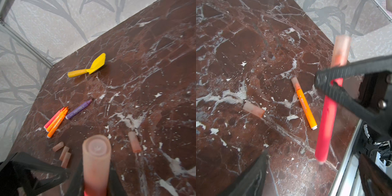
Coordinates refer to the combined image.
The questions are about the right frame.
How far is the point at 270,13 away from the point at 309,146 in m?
0.428

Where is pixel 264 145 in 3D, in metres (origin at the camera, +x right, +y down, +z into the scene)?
(-0.050, 0.080, 0.212)

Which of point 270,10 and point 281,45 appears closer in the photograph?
point 281,45

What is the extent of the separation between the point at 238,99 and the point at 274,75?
3.86 inches

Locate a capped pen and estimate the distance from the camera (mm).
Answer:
(305, 108), 263 mm

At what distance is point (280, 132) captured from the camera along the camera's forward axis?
230 mm

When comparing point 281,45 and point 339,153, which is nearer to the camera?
point 339,153

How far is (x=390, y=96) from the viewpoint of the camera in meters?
0.078

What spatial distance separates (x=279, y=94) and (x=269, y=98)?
25mm

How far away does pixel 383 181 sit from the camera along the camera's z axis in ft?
0.182

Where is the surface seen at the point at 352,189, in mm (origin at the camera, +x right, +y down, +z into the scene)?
(128, 187, 223)

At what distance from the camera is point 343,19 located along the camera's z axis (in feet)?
1.589

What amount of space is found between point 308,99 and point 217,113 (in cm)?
18.5

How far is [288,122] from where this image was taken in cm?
24.6

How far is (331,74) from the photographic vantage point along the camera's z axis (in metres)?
0.095

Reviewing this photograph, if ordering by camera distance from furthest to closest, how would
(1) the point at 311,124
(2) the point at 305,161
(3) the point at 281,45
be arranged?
(3) the point at 281,45
(1) the point at 311,124
(2) the point at 305,161

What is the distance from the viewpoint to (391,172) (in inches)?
10.86

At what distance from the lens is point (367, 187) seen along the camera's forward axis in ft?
0.236
